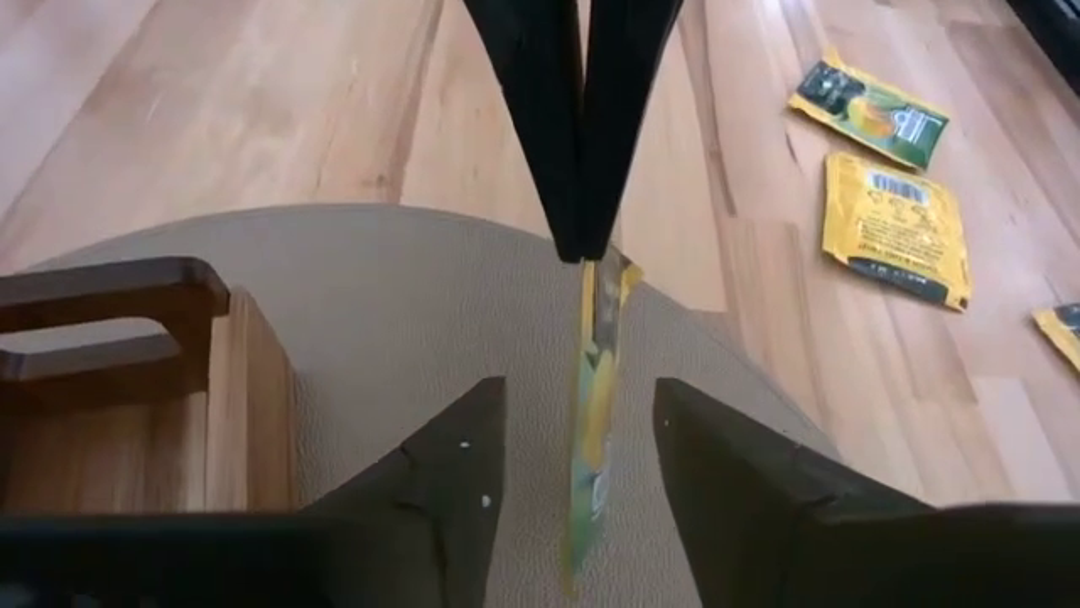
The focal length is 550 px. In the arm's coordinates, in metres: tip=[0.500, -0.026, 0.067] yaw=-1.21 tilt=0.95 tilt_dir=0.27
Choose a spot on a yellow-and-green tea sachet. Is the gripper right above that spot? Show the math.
Yellow-and-green tea sachet: pixel (594, 389)
Spot straight below the gripper: (575, 426)
Error right in the image ≈ 0.004 m
Error up in the image ≈ 0.007 m
Image right, in the arm's axes = (cos(yaw), sin(yaw)) = (cos(-1.21), sin(-1.21)) = (0.353, -0.936)
Image up, in the arm's axes = (-sin(yaw), cos(yaw)) = (0.936, 0.353)
Move = error right × image right + error up × image up = 0.004 × (0.353, -0.936) + 0.007 × (0.936, 0.353) = (0.008, -0.001) m
Goal = tip + move = (0.500, -0.026) + (0.008, -0.001) = (0.508, -0.027) m
Length of the move = √(0.008² + (-0.001)²) = 0.008 m
Lined up (within 0.02 m)? 0.008 < 0.02, so yes
